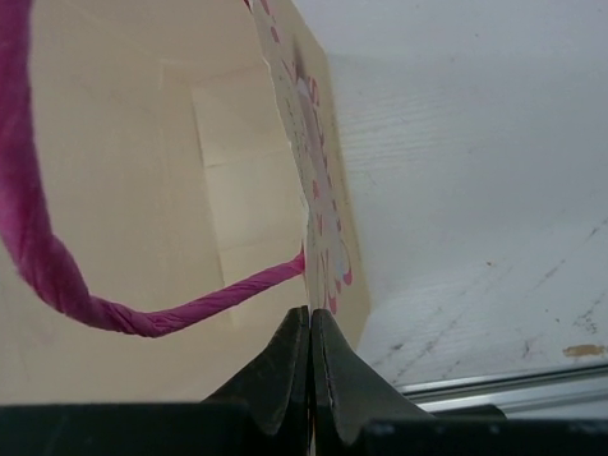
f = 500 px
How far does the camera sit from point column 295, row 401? 80 mm
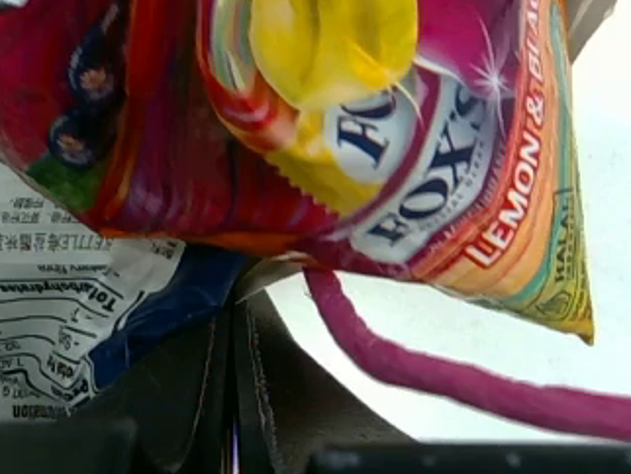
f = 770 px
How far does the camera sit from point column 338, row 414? 85 mm
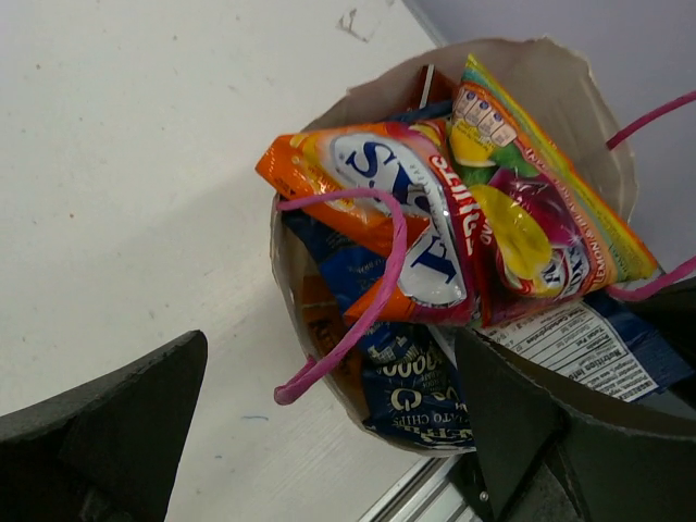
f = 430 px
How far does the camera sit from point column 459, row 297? 172 mm
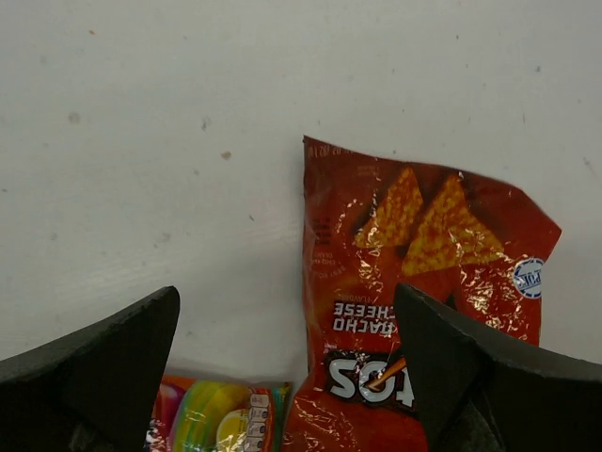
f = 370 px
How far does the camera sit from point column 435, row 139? 267 mm
